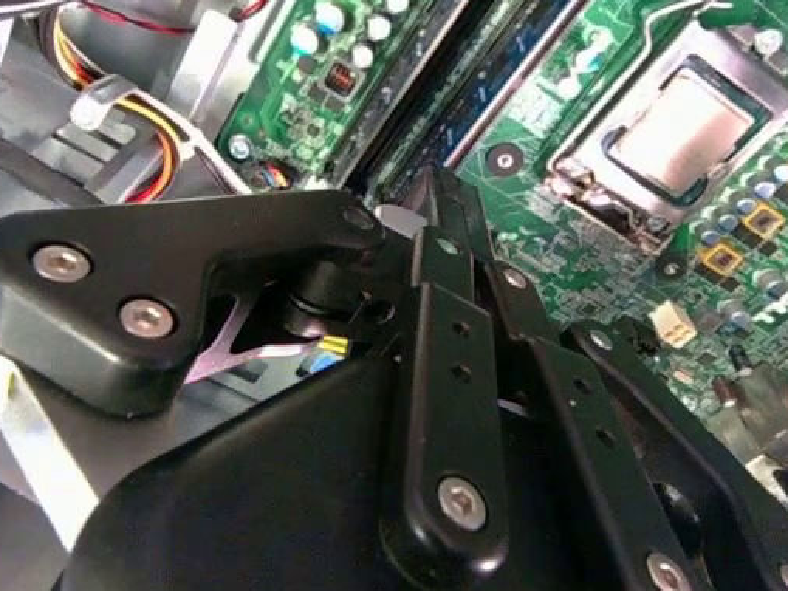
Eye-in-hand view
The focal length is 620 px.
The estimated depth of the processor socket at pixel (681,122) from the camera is 18.4 cm.
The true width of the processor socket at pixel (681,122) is 6.7 cm.
